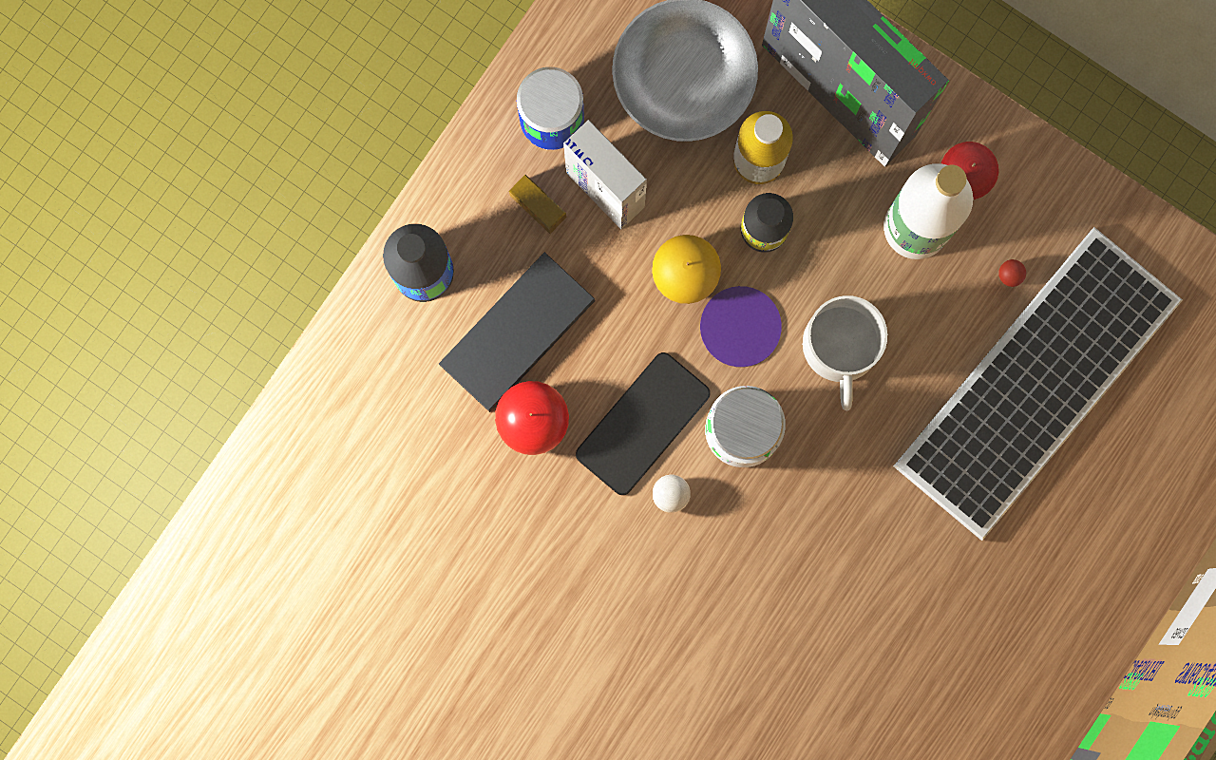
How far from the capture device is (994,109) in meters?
2.913

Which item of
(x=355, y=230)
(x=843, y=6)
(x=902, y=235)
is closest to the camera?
(x=843, y=6)

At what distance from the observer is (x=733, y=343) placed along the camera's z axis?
9.455 ft

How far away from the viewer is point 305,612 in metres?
2.856

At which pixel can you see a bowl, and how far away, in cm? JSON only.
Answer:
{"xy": [685, 69], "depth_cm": 291.4}

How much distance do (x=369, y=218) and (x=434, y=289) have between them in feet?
2.403

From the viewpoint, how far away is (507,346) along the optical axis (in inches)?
112.61

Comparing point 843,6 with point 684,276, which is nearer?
point 843,6

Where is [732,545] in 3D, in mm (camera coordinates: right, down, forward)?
(141, 188, 2863)

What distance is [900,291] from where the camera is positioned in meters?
2.892

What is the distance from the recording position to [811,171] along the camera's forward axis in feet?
9.534

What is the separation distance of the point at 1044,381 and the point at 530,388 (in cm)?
58.3

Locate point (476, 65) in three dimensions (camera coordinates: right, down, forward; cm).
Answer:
(-18.5, -44.2, 355.1)

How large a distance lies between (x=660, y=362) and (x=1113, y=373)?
0.514m

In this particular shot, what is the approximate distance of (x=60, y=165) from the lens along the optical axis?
3.537 metres

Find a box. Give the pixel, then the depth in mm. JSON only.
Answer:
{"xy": [604, 174], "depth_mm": 2725}

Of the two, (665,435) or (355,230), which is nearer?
(665,435)

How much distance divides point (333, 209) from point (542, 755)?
1.005 meters

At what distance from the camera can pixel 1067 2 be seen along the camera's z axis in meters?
3.399
